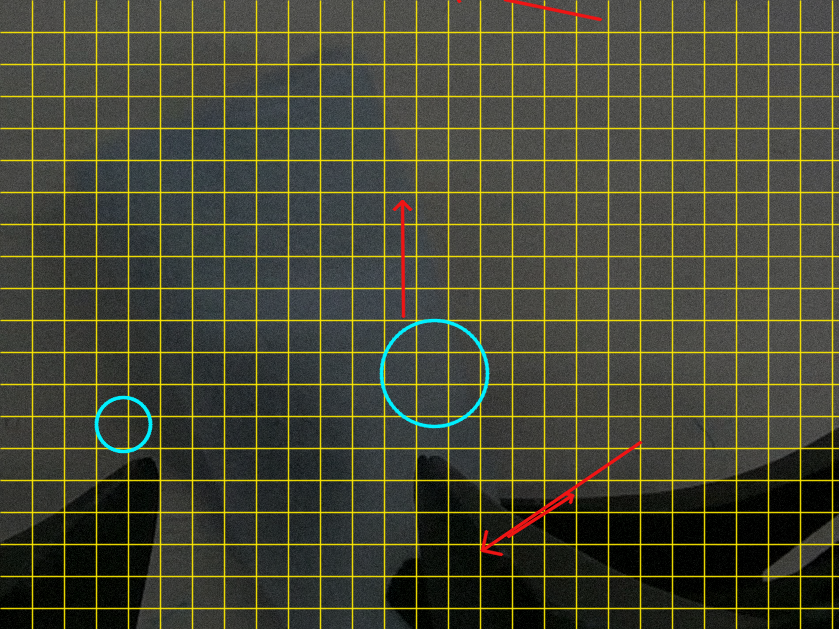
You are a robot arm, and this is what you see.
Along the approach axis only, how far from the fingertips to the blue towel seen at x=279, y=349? 1.1 inches.
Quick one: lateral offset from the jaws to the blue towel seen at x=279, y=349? 0.1 inches left.
